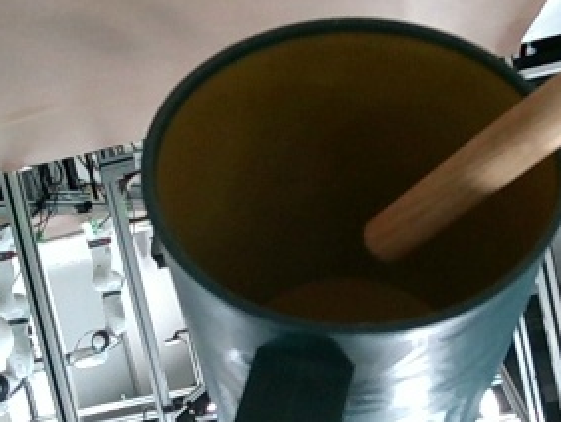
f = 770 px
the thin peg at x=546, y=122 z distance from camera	12.3 centimeters
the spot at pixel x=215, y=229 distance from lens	19.0 centimeters
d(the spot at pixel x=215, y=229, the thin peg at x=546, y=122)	9.1 centimeters
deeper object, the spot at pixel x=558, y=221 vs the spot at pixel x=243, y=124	The spot at pixel x=243, y=124
